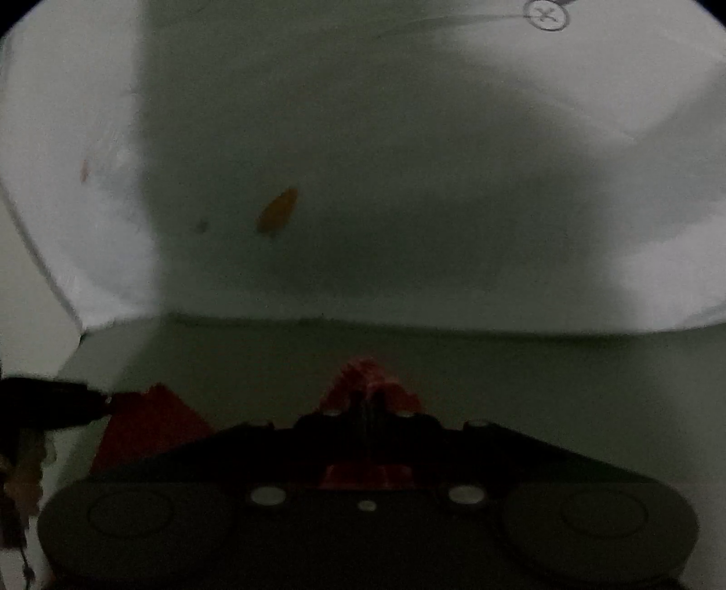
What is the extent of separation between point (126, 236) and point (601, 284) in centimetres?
57.1

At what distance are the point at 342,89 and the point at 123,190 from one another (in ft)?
1.12

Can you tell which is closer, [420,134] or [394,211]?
[420,134]

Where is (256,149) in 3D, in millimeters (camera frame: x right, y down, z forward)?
(-96, -142, 246)

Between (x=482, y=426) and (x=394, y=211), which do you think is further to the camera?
(x=394, y=211)

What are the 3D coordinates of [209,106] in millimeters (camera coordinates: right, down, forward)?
(-144, -189, 232)

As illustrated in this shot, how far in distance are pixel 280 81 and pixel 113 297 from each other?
1.794ft

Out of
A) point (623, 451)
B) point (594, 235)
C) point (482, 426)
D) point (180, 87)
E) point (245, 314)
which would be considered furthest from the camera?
point (245, 314)

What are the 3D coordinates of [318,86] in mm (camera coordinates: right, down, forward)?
(-37, -166, 197)

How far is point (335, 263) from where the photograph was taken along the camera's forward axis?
296 millimetres

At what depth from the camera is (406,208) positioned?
23.7cm

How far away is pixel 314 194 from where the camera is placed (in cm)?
25.6

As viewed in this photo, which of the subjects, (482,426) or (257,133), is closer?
(482,426)

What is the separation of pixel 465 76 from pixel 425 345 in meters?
0.21

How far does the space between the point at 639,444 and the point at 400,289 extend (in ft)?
0.74

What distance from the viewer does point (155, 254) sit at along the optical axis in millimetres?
392

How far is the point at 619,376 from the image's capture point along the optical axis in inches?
7.75

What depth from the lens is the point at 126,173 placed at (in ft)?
1.03

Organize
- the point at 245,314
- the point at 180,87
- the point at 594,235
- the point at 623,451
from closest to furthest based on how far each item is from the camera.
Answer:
the point at 623,451
the point at 594,235
the point at 180,87
the point at 245,314

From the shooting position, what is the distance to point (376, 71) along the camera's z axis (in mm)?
178

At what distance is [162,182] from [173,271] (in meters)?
0.13

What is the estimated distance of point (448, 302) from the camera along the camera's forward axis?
27.7cm

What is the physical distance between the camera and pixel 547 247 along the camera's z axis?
0.21m
